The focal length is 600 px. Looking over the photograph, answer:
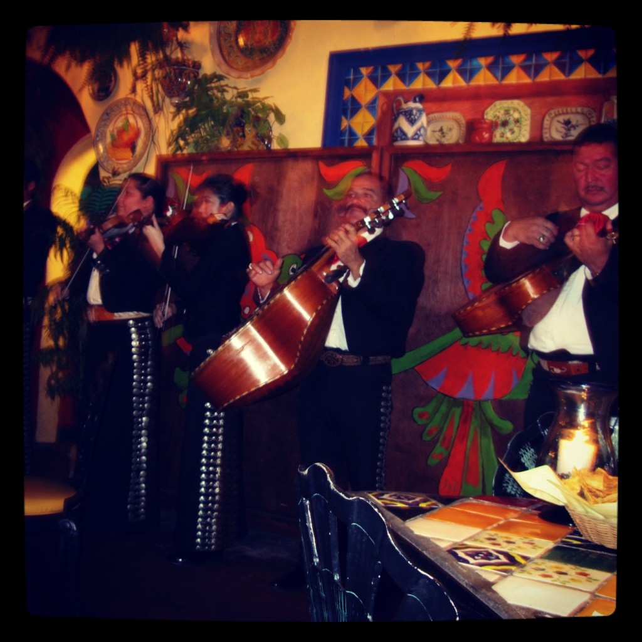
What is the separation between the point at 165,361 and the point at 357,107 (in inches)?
58.2

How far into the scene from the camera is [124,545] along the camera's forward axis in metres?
2.46

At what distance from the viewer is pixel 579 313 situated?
6.57 ft

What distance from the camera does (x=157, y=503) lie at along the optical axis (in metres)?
2.65

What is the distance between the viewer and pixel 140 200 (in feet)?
8.87

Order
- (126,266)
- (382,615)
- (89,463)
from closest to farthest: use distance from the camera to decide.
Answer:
(382,615) → (89,463) → (126,266)

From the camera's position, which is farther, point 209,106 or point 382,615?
point 209,106

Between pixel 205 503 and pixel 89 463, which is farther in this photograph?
pixel 205 503

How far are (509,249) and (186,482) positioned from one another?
1515 mm

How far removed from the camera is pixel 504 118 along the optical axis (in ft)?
7.72

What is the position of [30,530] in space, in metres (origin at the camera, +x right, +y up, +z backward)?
(-0.82, -0.59, -1.71)

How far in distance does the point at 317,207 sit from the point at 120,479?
4.84ft

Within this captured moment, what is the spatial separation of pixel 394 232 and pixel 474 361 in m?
0.62

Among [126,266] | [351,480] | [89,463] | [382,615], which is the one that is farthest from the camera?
[126,266]

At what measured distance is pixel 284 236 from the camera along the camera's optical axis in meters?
2.70

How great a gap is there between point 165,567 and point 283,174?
1.69 meters

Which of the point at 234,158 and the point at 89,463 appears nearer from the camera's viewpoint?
the point at 89,463

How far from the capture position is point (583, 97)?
7.29ft

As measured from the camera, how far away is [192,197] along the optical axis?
2.79 m

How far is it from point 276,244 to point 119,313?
0.75 metres

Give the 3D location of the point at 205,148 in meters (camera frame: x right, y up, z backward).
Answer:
(-0.54, 0.80, -2.80)

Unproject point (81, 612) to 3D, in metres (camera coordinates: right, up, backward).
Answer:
(-0.72, -0.87, -1.79)

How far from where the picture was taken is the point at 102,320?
261 cm
